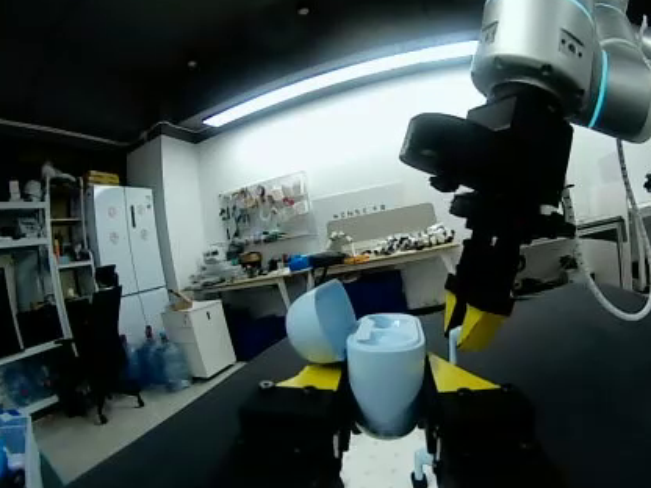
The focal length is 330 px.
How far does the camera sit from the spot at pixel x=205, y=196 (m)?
Roughly 3.939 m.
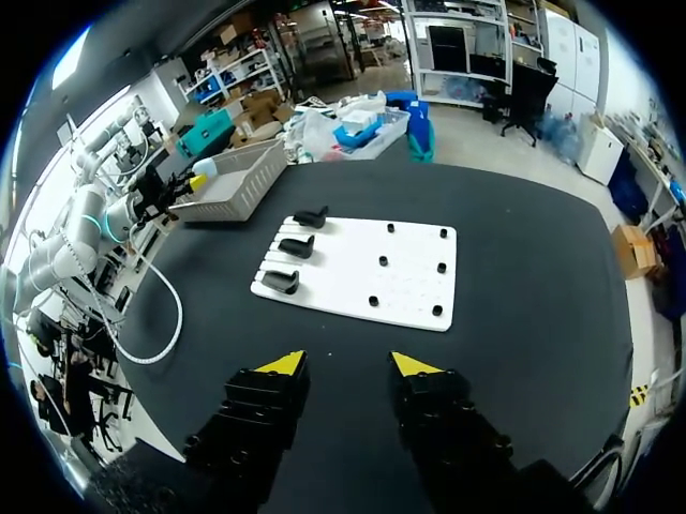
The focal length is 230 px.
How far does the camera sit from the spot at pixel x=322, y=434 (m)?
Roughly 0.217 m.
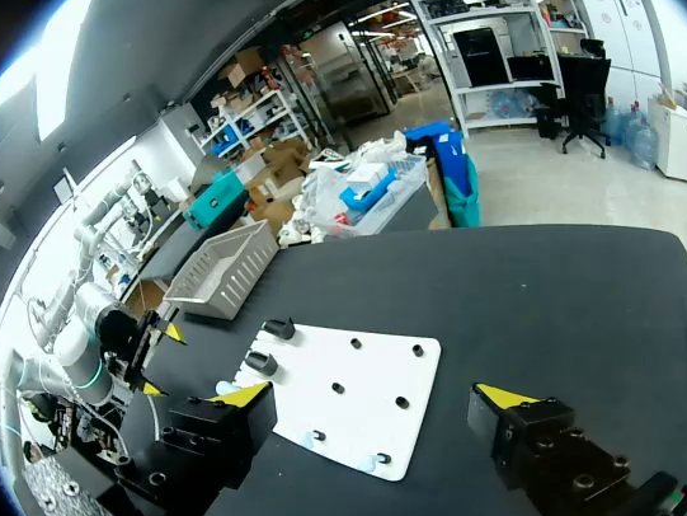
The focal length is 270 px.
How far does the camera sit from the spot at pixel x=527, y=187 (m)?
Roughly 1.547 m.
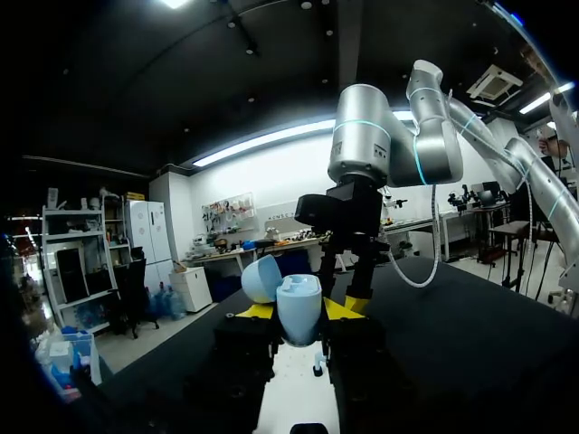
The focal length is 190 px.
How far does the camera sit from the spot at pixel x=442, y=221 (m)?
Roughly 2.381 m.
